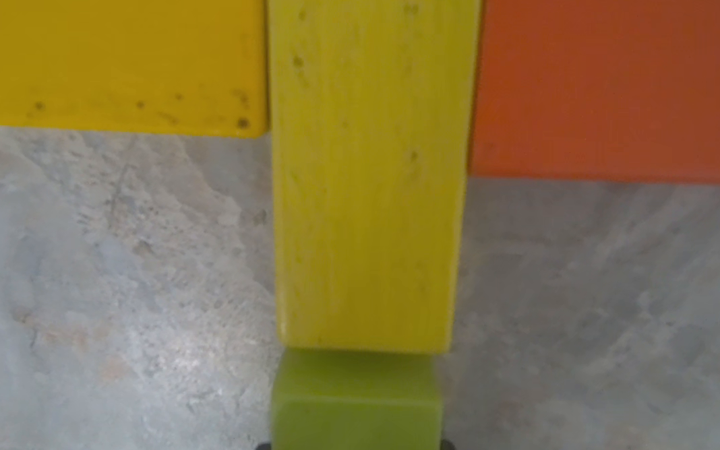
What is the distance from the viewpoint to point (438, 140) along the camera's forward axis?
6.5 cm

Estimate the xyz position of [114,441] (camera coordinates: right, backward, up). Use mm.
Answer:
(-56, -104, -46)

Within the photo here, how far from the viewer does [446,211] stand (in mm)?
69

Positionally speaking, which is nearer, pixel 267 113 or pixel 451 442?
pixel 267 113

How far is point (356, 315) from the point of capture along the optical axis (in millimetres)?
74

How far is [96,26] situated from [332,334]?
5.6 cm

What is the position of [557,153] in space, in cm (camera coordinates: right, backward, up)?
(2.9, -6.6, 1.0)

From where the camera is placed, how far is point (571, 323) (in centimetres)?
9.1

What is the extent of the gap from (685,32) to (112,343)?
113 millimetres

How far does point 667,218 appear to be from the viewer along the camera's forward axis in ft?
0.274

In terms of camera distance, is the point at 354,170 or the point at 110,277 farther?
the point at 110,277

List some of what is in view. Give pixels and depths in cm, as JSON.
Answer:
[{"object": "flat orange-red block", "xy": [702, 61], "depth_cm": 6.1}, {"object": "flat yellow block", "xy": [59, 17], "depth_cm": 6.3}, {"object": "small lime-green rectangular block", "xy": [356, 426], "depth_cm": 7.6}, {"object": "long yellow-green block", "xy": [370, 56], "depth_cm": 6.2}]

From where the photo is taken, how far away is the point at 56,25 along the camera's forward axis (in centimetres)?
6.3

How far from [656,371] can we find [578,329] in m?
0.018

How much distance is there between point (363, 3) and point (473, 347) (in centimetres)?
6.5

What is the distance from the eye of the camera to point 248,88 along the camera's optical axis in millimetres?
65

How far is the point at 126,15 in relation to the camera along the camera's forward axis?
0.063m
